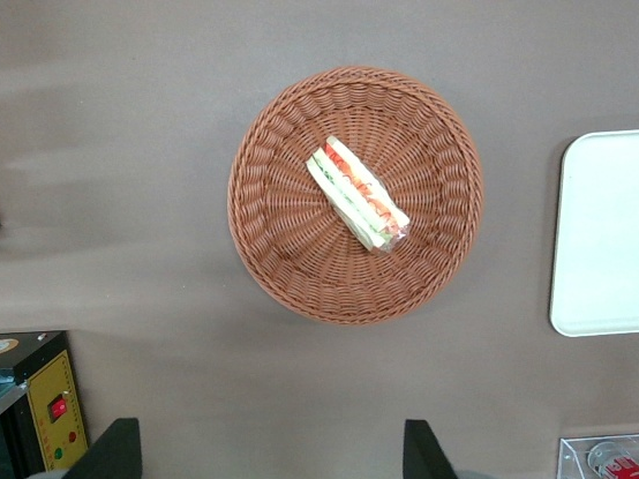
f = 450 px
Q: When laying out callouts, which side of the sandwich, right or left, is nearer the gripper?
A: left
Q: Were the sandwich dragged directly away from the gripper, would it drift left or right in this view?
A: right
